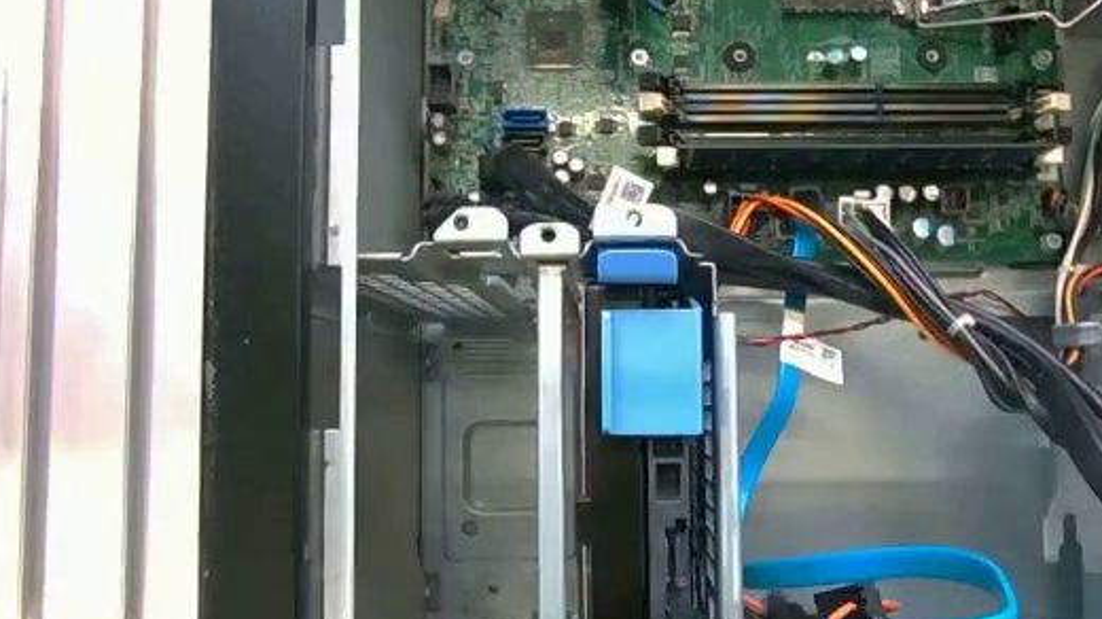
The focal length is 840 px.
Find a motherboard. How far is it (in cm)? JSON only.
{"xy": [674, 1], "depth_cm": 32.3}
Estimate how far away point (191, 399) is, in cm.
32.9
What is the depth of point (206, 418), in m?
0.155
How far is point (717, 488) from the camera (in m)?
0.182
